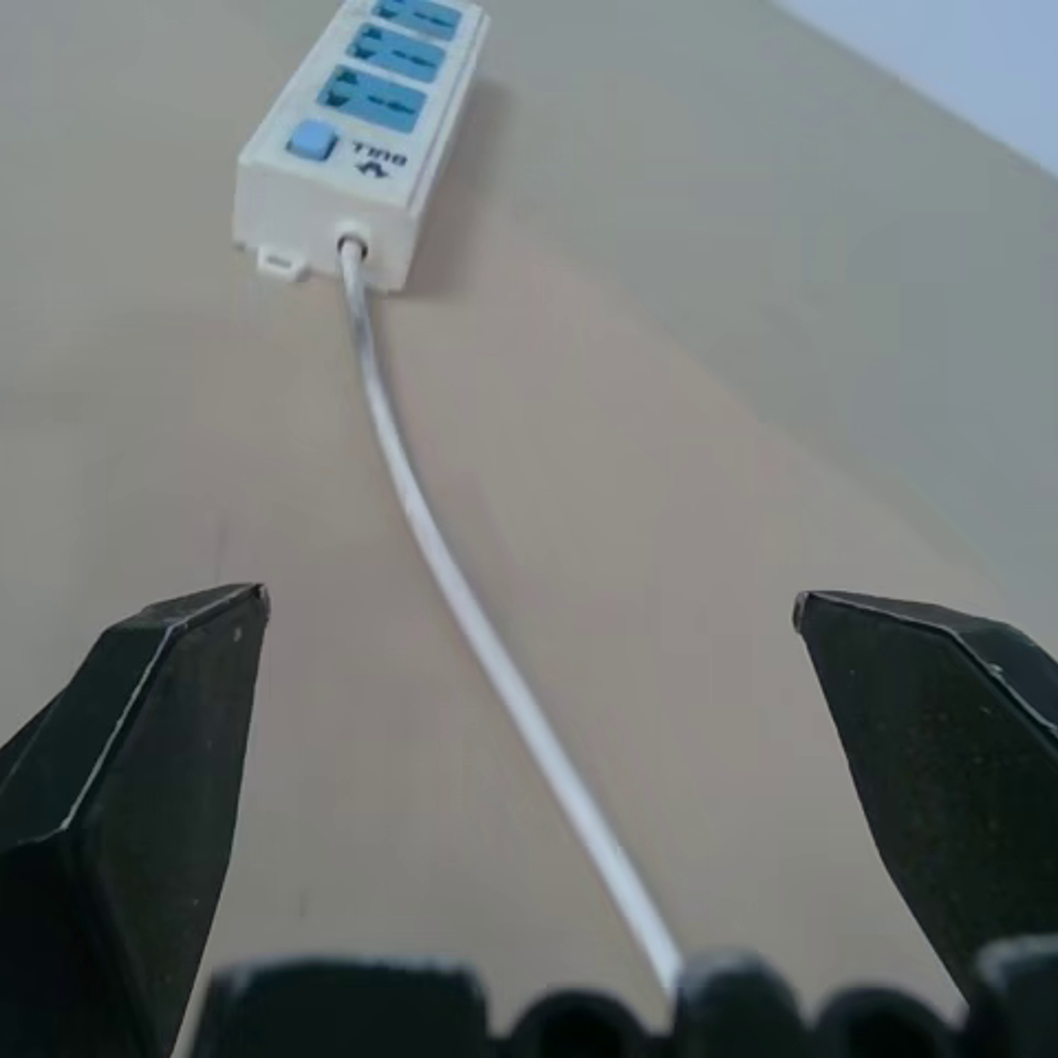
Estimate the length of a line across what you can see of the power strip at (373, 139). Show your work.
Real size ≈ 5.7 cm
Edges: (272, 106), (441, 162)
Size in the image = √((441 − 272)² + (162 − 106)²) = 178 px
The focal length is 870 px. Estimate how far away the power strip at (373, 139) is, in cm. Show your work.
Distance = focal length × real size / size in the image = 870 × 5.7 / 178 = 27.9 cm
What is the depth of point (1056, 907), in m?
0.063
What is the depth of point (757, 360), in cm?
33.8
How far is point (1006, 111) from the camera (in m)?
0.502
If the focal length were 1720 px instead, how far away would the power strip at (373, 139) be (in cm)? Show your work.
Distance = focal length × real size / size in the image = 1720 × 5.7 / 178 = 55.1 cm
